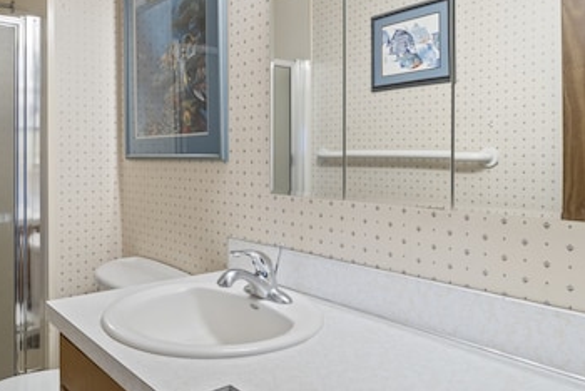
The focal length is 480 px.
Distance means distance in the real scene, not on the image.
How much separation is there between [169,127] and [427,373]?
1218 mm

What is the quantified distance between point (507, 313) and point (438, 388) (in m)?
0.23

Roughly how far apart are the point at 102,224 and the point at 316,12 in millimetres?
1313

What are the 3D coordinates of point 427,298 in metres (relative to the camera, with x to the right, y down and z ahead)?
(0.26, 0.20, 1.02)

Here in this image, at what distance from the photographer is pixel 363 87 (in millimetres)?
1135

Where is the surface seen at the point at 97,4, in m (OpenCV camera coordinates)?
(-0.84, -0.83, 1.91)

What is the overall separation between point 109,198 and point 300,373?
4.91 feet

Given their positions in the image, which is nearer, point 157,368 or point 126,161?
point 157,368

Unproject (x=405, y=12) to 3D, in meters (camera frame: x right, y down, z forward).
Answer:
(0.23, -0.40, 1.05)

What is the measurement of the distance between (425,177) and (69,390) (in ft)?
2.92

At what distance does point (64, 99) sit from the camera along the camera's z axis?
72.2 inches

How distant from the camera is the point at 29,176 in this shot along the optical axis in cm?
180

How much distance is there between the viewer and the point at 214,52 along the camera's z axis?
148 centimetres

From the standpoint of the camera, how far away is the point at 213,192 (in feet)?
5.09

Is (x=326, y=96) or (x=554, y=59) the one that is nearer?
(x=554, y=59)

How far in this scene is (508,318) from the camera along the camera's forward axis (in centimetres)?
92

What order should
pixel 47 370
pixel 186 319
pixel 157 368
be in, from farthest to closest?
pixel 47 370, pixel 186 319, pixel 157 368

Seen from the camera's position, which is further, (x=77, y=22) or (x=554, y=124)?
(x=77, y=22)

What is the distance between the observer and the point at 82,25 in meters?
1.87

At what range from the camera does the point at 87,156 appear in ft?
6.31

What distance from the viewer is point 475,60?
95 centimetres

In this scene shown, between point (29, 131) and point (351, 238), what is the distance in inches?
55.4

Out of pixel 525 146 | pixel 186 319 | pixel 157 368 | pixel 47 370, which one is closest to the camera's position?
pixel 157 368
